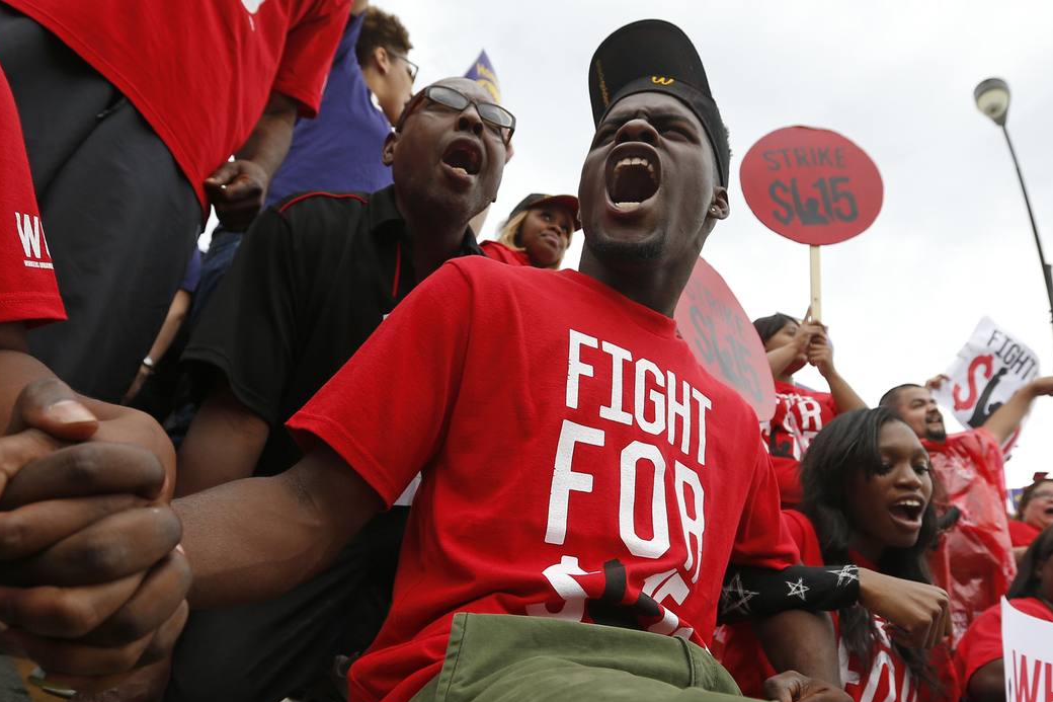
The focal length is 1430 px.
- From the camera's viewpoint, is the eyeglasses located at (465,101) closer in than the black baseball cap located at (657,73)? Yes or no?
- no
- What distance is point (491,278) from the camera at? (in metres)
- approx. 1.56 metres
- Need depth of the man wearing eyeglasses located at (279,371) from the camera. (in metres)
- approx. 1.99 metres
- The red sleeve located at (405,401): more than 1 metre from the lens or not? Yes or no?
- yes
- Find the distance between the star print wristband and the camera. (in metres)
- approx. 1.78 metres
